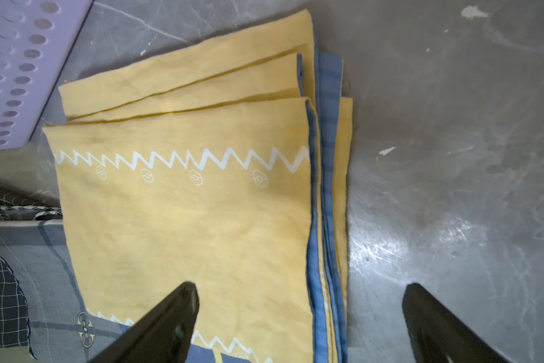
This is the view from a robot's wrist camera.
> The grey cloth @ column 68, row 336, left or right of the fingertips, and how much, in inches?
Left 11.6 in
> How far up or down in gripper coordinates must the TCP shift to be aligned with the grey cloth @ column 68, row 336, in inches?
Down 8.6 in
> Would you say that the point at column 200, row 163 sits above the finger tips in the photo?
Yes
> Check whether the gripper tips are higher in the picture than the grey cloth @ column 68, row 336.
Yes
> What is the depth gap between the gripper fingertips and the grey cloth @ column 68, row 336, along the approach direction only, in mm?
~98 mm
